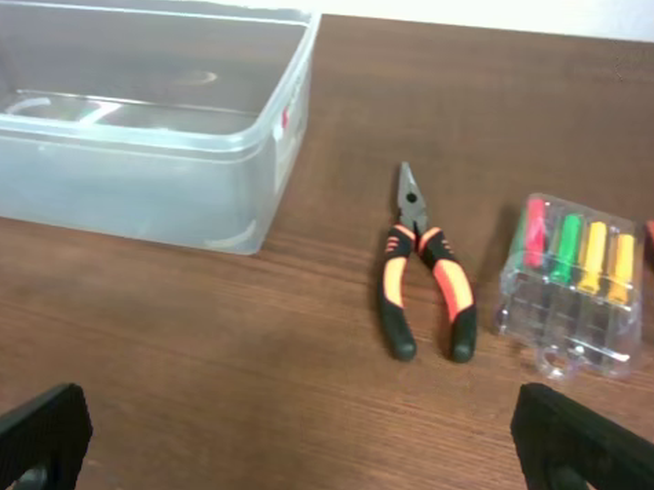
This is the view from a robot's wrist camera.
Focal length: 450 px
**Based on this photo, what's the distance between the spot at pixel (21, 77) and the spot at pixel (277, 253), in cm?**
33.0

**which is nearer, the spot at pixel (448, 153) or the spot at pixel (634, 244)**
spot at pixel (634, 244)

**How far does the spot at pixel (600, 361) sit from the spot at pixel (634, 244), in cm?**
9.2

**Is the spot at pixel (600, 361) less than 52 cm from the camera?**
yep

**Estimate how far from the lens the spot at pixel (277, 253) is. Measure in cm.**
29.5

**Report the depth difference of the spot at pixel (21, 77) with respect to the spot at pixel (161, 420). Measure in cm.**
18.8

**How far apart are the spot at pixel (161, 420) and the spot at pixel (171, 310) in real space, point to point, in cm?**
6.6

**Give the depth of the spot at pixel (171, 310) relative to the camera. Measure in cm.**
26.3

